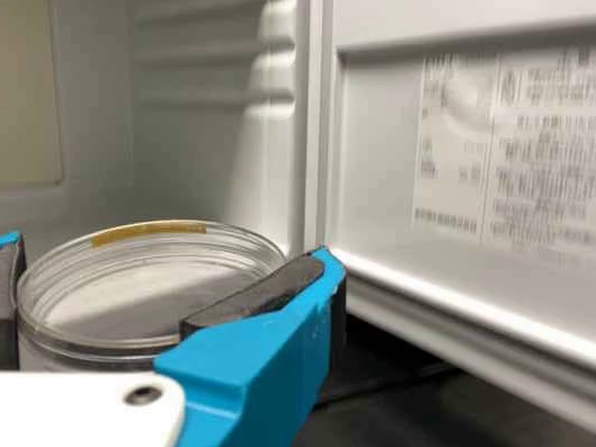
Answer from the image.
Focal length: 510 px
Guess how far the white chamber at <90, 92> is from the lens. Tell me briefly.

Measured from the camera, the white chamber at <90, 92> is 22.4 in away.

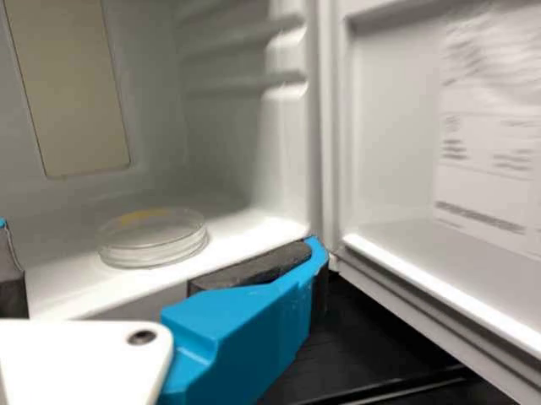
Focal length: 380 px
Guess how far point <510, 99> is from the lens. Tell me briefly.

Measured from the camera, point <510, 99> is 6.9 in away.

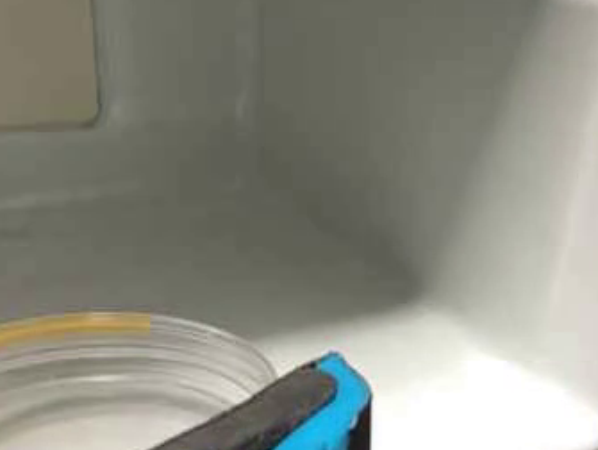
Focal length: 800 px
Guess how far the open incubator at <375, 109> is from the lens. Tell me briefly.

Measured from the camera, the open incubator at <375, 109> is 13.8 in away.

